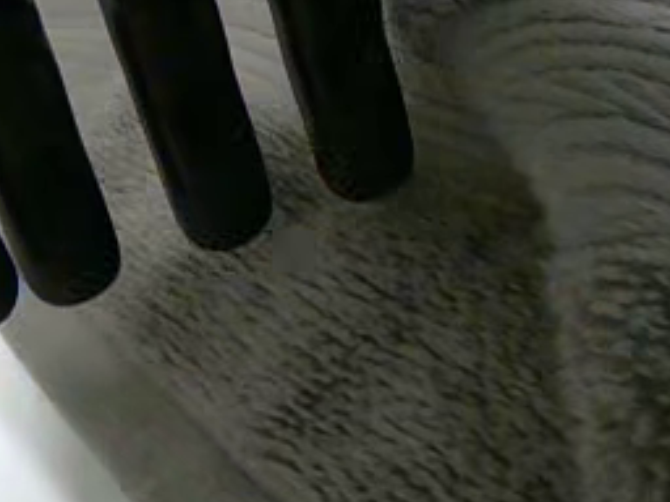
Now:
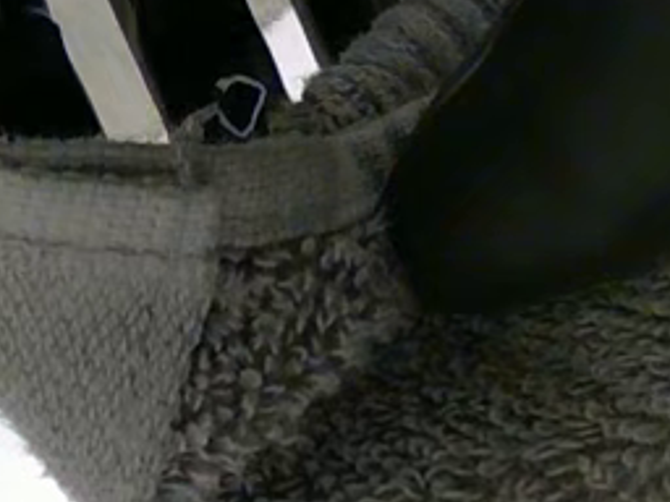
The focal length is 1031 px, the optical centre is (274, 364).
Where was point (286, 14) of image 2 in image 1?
out of view
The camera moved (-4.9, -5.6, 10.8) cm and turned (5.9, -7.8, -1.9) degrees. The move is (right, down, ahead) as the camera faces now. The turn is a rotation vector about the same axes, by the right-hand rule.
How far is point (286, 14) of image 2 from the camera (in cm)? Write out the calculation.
Match in image 1: out of view, so can't triangulate
Estimated depth ≈ 56.4 cm
